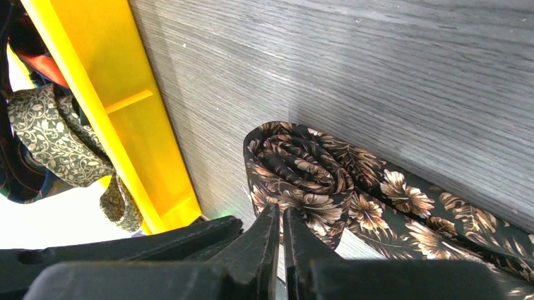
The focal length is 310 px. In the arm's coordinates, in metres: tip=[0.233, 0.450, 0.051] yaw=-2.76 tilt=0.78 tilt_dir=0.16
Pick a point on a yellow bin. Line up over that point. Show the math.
Yellow bin: pixel (87, 27)
Going straight down, the gripper lands at: (326, 174)
Gap right in the picture ≈ -0.169 m
Gap up in the picture ≈ 0.054 m
Picture right, in the arm's axes = (cos(yaw), sin(yaw)) = (cos(-2.76), sin(-2.76)) = (-0.928, -0.372)
Picture up, in the arm's axes = (-sin(yaw), cos(yaw)) = (0.372, -0.928)
Move = gap right × picture right + gap up × picture up = -0.169 × (-0.928, -0.372) + 0.054 × (0.372, -0.928) = (0.177, 0.013) m
Target = tip + move = (0.233, 0.450) + (0.177, 0.013) = (0.410, 0.463) m
Length of the move = √(0.177² + 0.013²) = 0.177 m
Lined up to begin with (within 0.02 m)? 0.177 ≥ 0.02, so no
